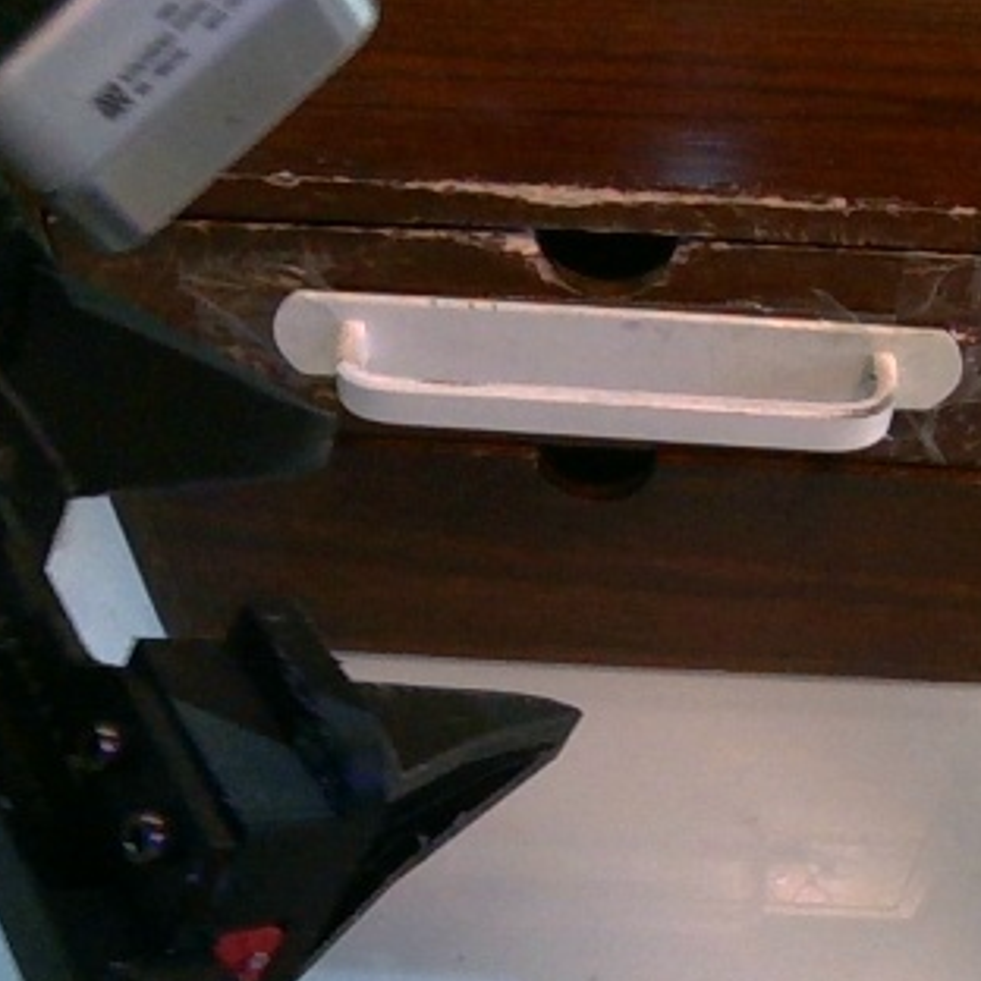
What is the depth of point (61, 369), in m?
0.211
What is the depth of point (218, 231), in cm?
36.2
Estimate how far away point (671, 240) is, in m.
0.359
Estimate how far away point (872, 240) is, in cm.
35.5
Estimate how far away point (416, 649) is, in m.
0.475
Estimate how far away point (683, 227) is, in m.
0.353
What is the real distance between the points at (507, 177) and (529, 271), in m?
0.028
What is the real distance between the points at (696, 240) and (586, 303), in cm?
3.9
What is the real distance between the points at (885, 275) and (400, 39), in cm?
18.0
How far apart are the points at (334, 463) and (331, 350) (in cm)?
13.3
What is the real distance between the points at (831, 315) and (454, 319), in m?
0.114
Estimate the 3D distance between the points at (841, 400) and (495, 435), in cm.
11.9
